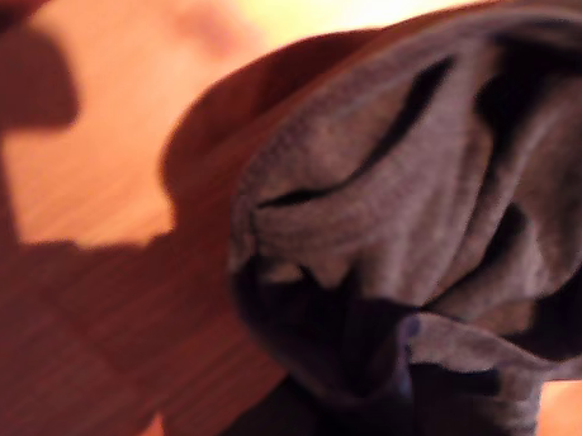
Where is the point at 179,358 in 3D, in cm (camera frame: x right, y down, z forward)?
(-3.2, 4.1, 17.1)

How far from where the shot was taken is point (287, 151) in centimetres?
13.2

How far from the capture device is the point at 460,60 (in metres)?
0.14

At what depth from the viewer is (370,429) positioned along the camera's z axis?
0.10 meters

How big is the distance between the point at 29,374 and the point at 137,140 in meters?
0.07

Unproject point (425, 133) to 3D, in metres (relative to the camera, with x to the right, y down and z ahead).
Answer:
(0.033, -0.021, 0.140)

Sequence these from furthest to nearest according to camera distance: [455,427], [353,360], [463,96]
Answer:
1. [463,96]
2. [353,360]
3. [455,427]

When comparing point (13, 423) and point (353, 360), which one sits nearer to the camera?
point (353, 360)

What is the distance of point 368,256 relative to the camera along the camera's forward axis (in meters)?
0.14

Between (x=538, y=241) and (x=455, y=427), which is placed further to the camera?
(x=538, y=241)

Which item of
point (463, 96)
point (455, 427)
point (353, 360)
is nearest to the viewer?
point (455, 427)

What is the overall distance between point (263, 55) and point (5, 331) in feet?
0.33

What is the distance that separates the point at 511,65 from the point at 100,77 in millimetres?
104

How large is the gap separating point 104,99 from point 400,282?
0.09 meters

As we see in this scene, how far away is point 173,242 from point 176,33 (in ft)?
0.18

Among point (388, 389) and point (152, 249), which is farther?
point (152, 249)

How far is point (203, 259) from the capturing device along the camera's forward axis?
0.16 metres

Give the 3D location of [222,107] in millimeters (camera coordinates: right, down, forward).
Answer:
(-17, -29, 151)

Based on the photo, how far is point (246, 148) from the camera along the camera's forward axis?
15.5 cm

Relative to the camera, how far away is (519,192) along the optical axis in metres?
0.16

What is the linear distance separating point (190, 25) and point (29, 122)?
4.5 centimetres

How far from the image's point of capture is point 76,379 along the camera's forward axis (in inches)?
6.62

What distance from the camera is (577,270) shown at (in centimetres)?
16.7
